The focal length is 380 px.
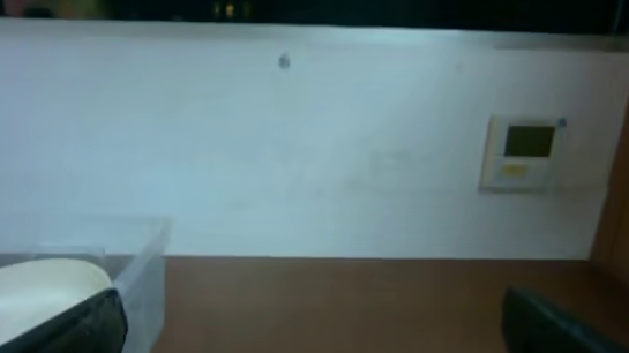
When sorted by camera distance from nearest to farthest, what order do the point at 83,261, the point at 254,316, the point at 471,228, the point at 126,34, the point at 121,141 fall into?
the point at 83,261, the point at 254,316, the point at 126,34, the point at 121,141, the point at 471,228

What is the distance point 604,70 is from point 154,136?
71.6 cm

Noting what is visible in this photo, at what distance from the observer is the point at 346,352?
443mm

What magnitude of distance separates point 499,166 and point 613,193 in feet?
0.676

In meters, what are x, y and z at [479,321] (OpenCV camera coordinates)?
(0.222, 0.195, 0.509)

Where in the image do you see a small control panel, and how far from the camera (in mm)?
(528,154), 610 mm

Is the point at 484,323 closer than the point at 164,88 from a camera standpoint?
Yes

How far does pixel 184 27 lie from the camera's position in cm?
54.7

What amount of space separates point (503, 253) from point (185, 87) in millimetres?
613

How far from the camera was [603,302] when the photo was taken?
0.564m

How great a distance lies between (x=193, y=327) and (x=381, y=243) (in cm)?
33.8

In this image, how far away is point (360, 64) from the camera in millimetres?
572

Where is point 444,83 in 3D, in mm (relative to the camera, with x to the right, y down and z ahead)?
(202, -145, 584)

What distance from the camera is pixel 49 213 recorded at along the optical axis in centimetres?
62.4

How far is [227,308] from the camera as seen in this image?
513 mm

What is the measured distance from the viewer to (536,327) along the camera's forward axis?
8.1 centimetres

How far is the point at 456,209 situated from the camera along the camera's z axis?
25.48 inches

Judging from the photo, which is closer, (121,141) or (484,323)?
(484,323)
